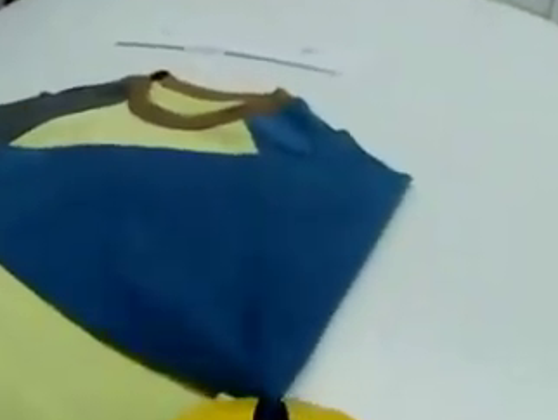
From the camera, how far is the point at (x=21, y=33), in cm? ~59.8 centimeters
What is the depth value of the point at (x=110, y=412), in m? ~0.116 meters
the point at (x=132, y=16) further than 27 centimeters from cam yes
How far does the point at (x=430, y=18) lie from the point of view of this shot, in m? ~0.451 meters
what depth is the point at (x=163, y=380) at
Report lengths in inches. ~5.0 inches
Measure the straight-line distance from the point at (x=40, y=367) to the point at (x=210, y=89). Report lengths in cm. ~23.6 centimeters
